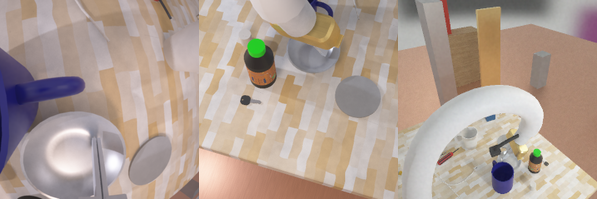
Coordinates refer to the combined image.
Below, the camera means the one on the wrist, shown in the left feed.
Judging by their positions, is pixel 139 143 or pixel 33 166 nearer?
pixel 33 166

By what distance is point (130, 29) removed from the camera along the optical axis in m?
0.144

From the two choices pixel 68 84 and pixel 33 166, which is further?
pixel 33 166

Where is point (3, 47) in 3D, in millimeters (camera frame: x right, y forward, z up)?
(-98, 97, 55)

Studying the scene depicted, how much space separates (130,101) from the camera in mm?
150

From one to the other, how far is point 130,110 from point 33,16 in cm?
15.7

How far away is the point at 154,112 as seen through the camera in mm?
164

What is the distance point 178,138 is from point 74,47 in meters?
0.219

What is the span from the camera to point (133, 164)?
155 mm

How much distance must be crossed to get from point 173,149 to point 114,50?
7.58 inches

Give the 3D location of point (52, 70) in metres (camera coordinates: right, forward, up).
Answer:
(-0.046, 0.118, 0.029)

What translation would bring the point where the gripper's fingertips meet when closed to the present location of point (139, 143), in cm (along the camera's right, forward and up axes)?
(5.8, 3.7, -1.2)

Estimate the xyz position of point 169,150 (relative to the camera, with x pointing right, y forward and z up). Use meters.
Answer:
(0.121, 0.181, -0.085)

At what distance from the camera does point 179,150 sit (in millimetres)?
199

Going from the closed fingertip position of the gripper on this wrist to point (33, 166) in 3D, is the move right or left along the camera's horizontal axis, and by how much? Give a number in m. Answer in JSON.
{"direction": "left", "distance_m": 0.061}

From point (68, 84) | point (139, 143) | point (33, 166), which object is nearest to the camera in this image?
point (68, 84)

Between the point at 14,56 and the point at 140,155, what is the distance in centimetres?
19.5

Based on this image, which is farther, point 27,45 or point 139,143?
point 139,143

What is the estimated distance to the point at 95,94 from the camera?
0.134 metres

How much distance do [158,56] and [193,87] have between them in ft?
0.360

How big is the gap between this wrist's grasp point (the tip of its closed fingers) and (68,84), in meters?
0.087

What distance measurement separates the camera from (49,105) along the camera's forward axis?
0.119 meters

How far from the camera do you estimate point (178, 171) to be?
0.210 metres

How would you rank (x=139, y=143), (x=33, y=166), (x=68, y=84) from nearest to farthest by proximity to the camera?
(x=68, y=84)
(x=33, y=166)
(x=139, y=143)

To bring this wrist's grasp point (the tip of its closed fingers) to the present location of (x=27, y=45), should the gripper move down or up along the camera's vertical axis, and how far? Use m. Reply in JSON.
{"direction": "up", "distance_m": 0.103}

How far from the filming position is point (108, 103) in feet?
0.459

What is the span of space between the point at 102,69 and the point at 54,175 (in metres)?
0.131
